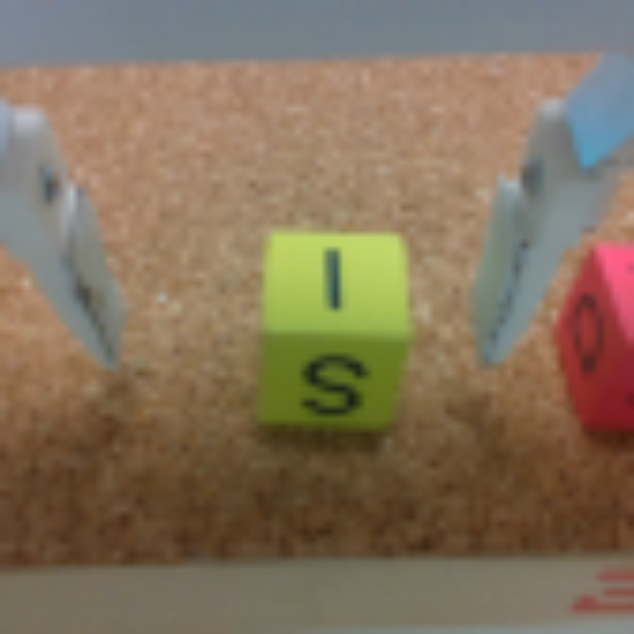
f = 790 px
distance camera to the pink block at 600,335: 0.196 metres
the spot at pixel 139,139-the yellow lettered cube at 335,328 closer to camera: the yellow lettered cube at 335,328
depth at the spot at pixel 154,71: 0.301 metres
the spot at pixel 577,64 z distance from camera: 0.329 metres
